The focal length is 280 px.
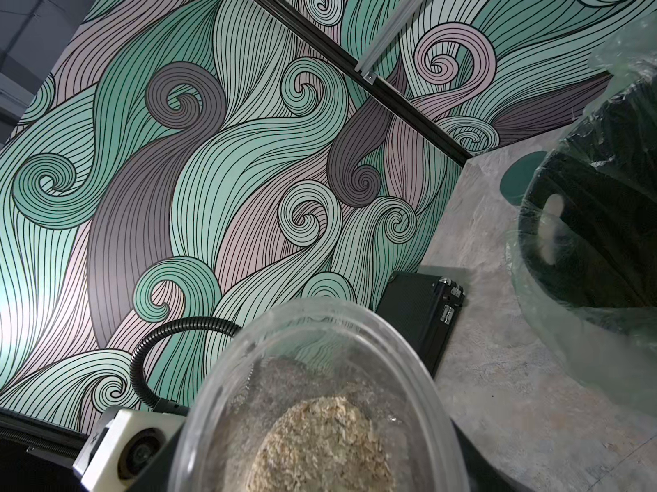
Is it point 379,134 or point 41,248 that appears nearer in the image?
point 41,248

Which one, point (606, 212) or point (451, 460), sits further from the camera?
point (606, 212)

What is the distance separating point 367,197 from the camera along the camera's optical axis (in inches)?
29.80

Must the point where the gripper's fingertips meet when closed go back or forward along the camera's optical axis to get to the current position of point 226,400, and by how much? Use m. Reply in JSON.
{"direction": "back", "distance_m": 0.021}

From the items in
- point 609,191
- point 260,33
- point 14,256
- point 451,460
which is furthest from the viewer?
point 260,33

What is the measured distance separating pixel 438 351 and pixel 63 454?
811 millimetres

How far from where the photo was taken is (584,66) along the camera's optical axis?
19.54 inches

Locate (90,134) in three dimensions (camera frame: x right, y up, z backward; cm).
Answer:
(-50.7, 22.1, -55.5)

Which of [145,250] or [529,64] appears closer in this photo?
[529,64]

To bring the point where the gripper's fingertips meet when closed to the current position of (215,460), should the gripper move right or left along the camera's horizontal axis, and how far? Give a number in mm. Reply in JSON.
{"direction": "left", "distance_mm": 27}

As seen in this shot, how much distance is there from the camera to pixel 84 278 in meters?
0.56

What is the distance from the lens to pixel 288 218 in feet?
2.27

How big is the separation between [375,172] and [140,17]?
2.086 feet

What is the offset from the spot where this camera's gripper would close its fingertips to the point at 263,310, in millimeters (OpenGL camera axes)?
(-160, -101, -587)

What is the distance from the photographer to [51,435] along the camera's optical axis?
1.818ft

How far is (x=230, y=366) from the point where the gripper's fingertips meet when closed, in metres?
0.04

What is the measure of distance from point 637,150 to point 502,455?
378 millimetres

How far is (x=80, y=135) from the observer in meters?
0.55

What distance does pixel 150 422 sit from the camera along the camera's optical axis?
13.8 centimetres

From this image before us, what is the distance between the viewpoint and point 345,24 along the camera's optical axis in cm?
63.0

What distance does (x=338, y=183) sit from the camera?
72.9 centimetres

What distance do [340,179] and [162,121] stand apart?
0.44 meters

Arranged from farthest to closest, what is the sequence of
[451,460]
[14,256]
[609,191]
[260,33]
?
[260,33] → [14,256] → [609,191] → [451,460]

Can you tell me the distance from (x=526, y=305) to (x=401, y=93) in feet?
2.19

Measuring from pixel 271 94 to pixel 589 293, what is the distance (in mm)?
677

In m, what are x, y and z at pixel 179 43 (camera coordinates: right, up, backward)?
(-0.340, 0.428, -0.601)

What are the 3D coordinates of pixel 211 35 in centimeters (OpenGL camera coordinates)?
(-27.4, 45.7, -62.1)
